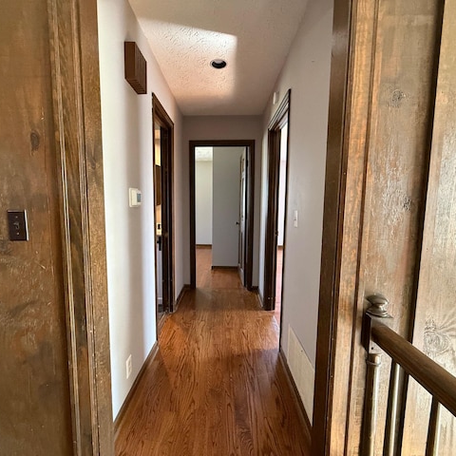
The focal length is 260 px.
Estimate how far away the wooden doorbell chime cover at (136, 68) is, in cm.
151.3
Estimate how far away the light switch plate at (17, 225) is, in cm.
88.8
